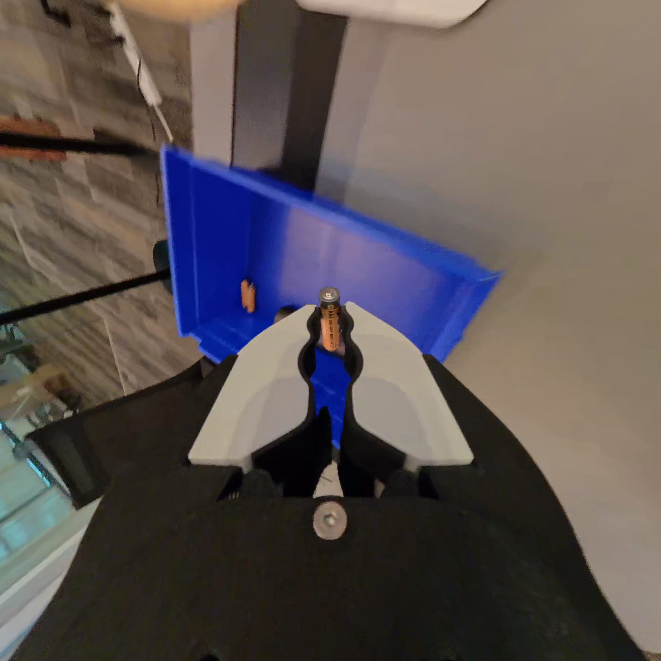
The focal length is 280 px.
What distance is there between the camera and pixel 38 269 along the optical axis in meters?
3.001

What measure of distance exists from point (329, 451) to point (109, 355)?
3.585 metres

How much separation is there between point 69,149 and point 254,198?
1586 millimetres

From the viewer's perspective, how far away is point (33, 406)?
4.302m

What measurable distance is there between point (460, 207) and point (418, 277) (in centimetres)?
6.9

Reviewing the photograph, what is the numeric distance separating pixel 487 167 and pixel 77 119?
7.897 ft

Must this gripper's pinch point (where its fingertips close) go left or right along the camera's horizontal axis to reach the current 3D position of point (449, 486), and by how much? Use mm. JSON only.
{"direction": "right", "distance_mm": 24}

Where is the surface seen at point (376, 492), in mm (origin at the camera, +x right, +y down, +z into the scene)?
(60, 214, 367)

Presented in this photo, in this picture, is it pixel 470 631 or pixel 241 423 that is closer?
pixel 470 631

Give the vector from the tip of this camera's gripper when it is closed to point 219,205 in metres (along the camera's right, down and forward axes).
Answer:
(-0.124, -0.129, 0.165)

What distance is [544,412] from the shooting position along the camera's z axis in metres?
0.274

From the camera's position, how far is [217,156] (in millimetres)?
340

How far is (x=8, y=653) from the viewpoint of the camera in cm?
283.5

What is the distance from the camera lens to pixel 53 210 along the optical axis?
7.378ft

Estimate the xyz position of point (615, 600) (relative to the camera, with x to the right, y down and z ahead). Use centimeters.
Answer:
(33.2, 31.4, 32.3)

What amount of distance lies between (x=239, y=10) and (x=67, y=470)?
1.185m

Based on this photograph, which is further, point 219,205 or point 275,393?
point 219,205

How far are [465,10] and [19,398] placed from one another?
6.400m

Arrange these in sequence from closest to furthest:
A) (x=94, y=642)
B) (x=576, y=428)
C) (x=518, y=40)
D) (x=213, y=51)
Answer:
(x=94, y=642), (x=518, y=40), (x=576, y=428), (x=213, y=51)

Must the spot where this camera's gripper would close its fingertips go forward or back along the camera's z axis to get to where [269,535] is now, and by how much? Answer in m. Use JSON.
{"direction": "back", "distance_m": 0.096}

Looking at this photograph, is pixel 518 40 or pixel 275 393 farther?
pixel 518 40

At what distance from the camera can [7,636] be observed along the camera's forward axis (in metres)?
2.870

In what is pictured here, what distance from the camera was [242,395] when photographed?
0.079 meters

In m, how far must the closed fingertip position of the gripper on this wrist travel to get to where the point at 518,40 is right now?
0.222

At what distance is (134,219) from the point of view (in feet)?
5.788

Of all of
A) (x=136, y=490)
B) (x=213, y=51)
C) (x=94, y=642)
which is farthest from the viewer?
(x=213, y=51)

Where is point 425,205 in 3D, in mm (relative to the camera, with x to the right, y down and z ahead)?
(85, -113, 250)
